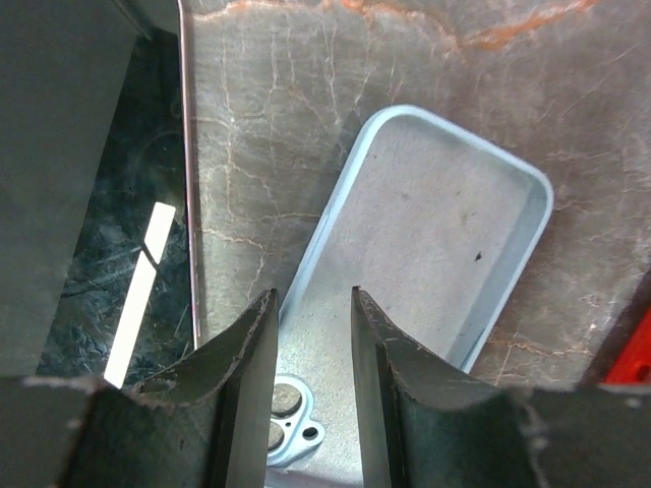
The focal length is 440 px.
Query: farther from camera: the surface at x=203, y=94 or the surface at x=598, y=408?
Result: surface at x=203, y=94
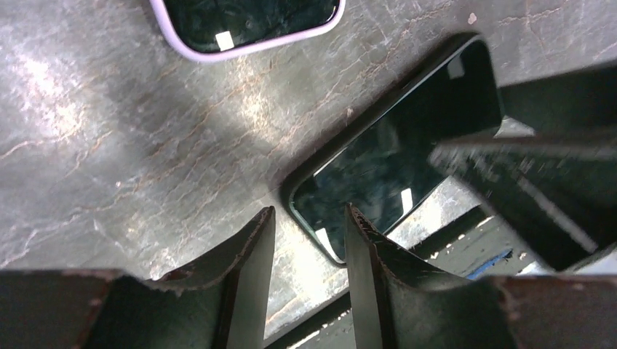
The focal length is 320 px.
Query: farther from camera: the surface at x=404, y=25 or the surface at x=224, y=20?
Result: surface at x=404, y=25
